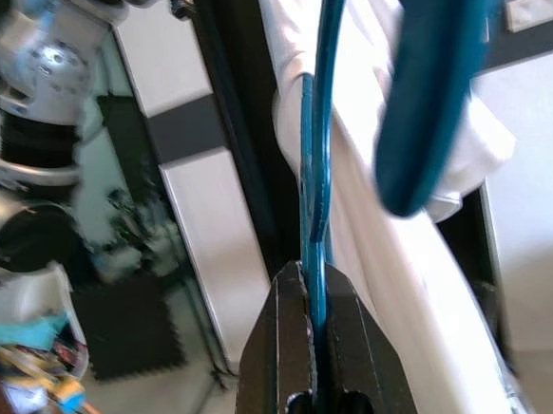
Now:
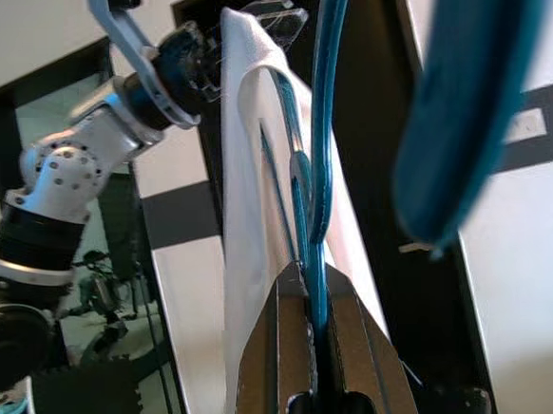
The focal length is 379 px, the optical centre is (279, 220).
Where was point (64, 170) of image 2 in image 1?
[53, 77]
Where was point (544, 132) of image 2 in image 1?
out of view
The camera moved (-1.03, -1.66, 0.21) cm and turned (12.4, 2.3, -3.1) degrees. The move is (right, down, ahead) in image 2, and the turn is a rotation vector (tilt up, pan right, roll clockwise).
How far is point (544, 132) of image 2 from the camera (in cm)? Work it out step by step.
In image 1: out of view, so can't triangulate
Depth by eye ≈ 102.4 cm
